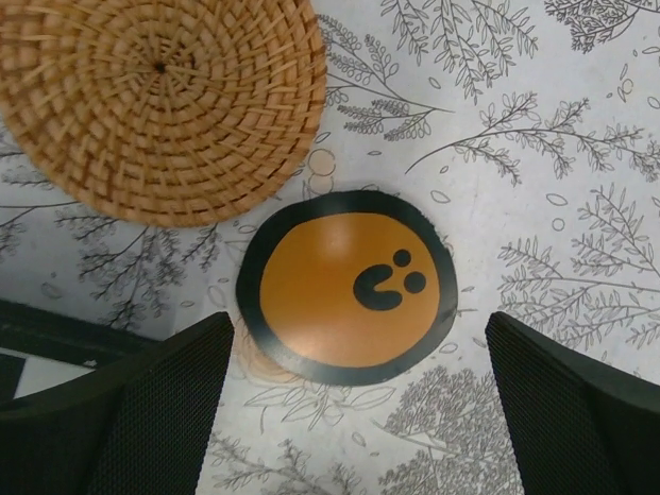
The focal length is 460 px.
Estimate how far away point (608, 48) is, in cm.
19.4
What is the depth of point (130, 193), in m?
0.156
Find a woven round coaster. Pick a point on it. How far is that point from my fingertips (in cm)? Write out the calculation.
Where the fingertips would meet: at (360, 317), depth ≈ 14.9 cm
Woven round coaster: at (161, 95), depth ≈ 15.2 cm
Forward = object depth − fingertip depth = 15.2 − 14.9 = 0.3 cm
Right of the fingertips ≈ -6.7 cm
Down from the fingertips ≈ -7.4 cm
Total distance = √(forward² + right² + down²) = √(0.3² + (-6.7)² + (-7.4)²) = 10.0 cm
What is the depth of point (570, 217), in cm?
20.6
